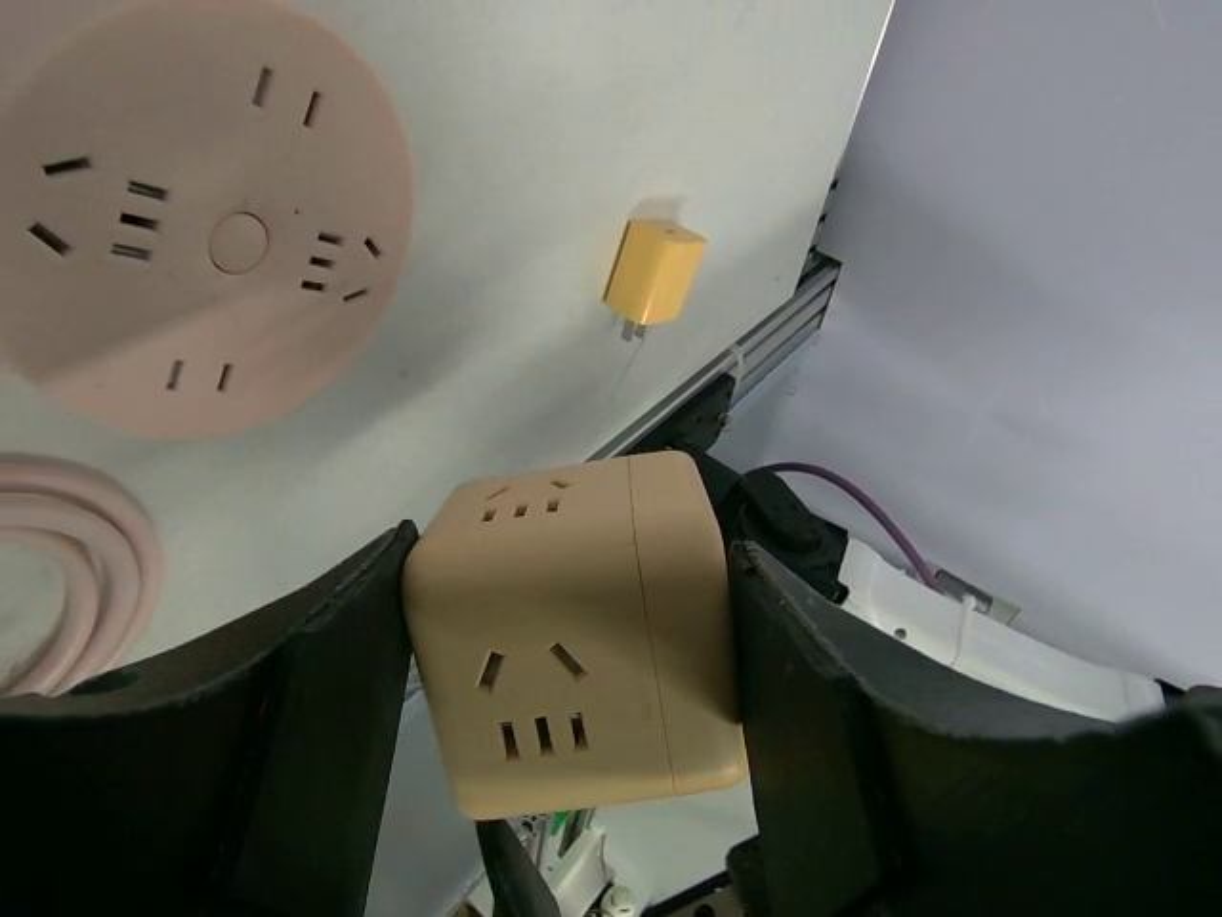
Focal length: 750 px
Q1. Which way does the round pink power strip travel if it's shoved outward, away from the photo's middle, left or right?
A. right
B. left
A1. B. left

Q2. If the photo were rotated 180 degrees, which side of the beige cube socket adapter would the round pink power strip be on, left or right?
A. right
B. left
A2. A. right

